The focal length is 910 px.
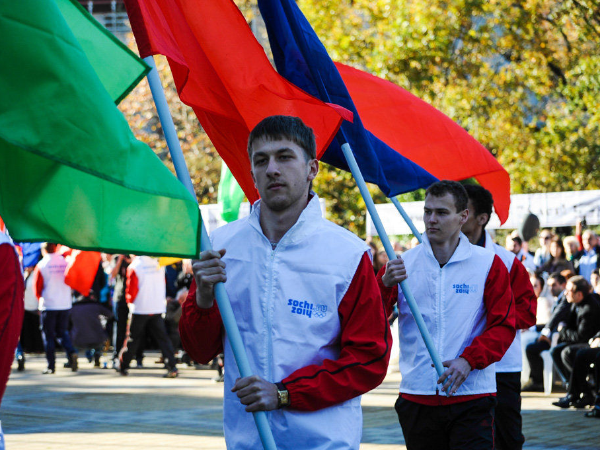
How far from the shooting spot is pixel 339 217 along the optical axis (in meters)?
30.0

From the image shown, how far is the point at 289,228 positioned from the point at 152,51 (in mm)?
975

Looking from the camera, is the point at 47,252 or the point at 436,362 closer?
the point at 436,362

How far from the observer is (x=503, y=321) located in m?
5.57

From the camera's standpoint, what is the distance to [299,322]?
11.8ft

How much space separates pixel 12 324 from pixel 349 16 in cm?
2630

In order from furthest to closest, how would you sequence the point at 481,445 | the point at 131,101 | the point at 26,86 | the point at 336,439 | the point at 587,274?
the point at 131,101, the point at 587,274, the point at 481,445, the point at 336,439, the point at 26,86

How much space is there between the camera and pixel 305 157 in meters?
3.72

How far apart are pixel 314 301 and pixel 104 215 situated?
98 cm

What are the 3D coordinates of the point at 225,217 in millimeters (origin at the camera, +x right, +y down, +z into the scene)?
(-843, -89, 10214)

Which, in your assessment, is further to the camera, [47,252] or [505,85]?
[505,85]

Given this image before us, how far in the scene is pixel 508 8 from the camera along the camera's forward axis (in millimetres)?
24347

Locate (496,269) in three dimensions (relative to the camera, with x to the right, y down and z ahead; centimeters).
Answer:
(125, 28, 577)

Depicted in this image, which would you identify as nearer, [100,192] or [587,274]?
[100,192]

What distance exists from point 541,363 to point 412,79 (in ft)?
43.7

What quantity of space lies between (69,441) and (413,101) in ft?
16.2

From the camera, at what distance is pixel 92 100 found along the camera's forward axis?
2863 mm

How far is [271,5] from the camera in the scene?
17.5 ft

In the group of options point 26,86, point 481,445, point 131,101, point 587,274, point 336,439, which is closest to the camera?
point 26,86

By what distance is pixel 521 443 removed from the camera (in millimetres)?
6342

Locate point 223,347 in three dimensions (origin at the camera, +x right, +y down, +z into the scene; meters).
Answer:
(-0.33, 0.52, 3.85)

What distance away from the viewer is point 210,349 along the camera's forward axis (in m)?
3.81

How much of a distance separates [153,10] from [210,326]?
1.53 meters
